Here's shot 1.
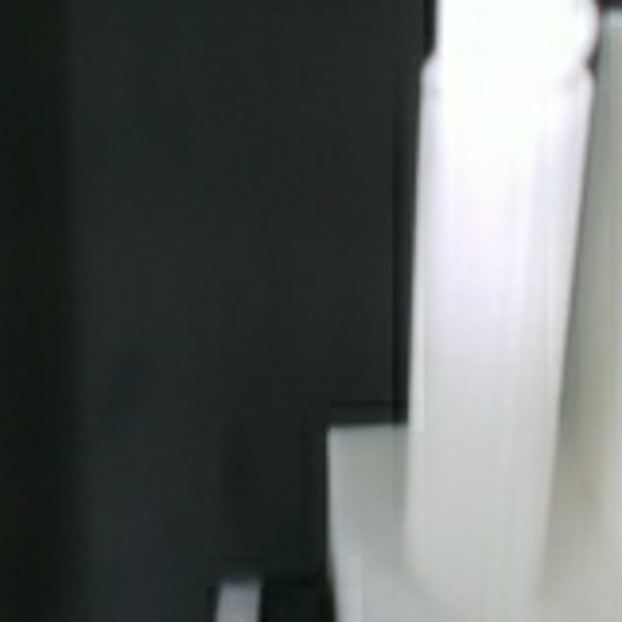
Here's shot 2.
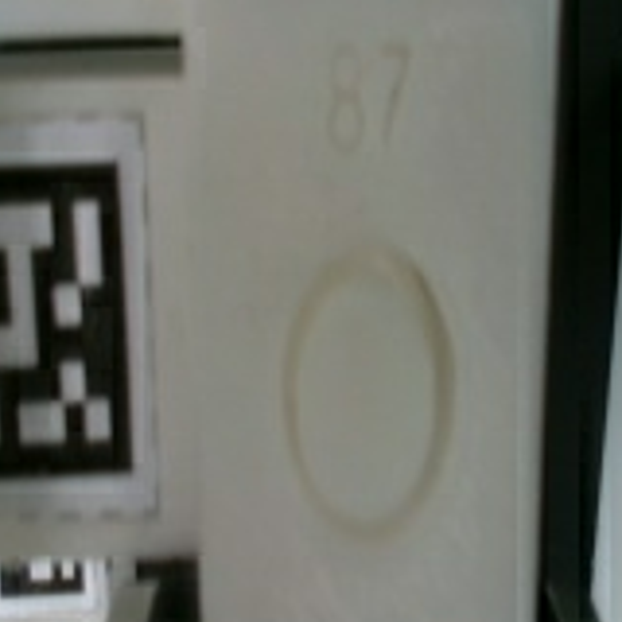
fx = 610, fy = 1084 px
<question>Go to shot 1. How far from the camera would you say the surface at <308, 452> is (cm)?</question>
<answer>~15.1 cm.</answer>
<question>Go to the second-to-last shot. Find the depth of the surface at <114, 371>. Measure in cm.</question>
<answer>~15.2 cm.</answer>
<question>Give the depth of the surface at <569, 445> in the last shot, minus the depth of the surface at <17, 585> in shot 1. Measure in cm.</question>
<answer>3.4 cm.</answer>
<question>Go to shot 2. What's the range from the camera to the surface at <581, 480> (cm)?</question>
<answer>~17.8 cm.</answer>
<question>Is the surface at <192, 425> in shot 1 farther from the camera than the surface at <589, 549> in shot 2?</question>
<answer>Nope.</answer>
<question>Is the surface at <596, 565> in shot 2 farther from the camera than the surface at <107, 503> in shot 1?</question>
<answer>Yep.</answer>
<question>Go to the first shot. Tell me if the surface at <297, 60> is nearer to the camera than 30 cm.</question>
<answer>Yep.</answer>
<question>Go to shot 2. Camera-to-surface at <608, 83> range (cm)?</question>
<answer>~16.3 cm.</answer>
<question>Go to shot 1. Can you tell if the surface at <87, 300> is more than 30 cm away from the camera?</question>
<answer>Nope.</answer>
